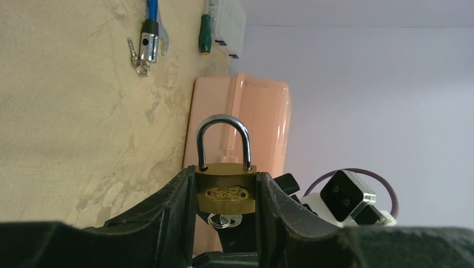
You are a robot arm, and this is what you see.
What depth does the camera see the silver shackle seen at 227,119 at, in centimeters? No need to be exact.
13 centimeters.
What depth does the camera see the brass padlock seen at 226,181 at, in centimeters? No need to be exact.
13 centimeters.
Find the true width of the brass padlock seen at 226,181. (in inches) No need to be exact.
1 inch.
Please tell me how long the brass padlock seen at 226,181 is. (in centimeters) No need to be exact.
5 centimeters.
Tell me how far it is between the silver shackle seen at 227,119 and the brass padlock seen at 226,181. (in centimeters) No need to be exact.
3 centimeters.
